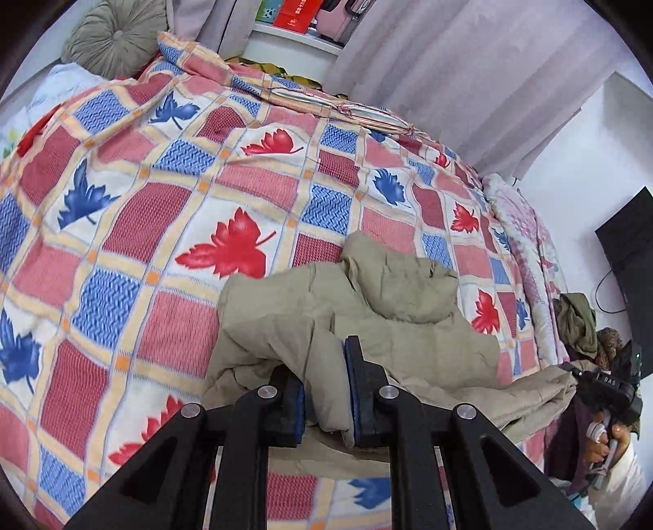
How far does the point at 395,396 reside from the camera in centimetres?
7.7

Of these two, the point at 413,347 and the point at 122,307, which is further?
the point at 413,347

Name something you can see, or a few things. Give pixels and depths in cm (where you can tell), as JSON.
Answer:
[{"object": "red box", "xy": [297, 16]}, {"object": "round grey cushion", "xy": [114, 36]}, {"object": "large khaki padded jacket", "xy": [391, 318], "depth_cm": 39.7}]

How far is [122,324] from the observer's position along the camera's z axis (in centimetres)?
22.5

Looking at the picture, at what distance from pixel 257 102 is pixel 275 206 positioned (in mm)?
344

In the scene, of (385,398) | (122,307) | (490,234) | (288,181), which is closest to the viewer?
(385,398)

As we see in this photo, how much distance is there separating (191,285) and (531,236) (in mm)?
1168

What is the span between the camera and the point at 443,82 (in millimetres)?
621

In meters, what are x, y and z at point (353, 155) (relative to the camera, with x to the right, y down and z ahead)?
(0.062, -0.303, 0.567)

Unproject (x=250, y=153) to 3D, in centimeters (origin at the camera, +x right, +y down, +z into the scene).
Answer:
(-15.2, -24.5, 42.9)

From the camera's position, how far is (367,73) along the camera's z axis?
648mm

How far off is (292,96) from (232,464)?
0.733 m

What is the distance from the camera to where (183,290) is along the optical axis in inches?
11.35

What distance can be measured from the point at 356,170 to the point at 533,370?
0.773 m

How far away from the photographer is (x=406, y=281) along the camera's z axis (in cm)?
41.4

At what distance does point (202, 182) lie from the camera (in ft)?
1.175

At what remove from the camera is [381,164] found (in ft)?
1.923

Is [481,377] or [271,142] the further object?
[271,142]
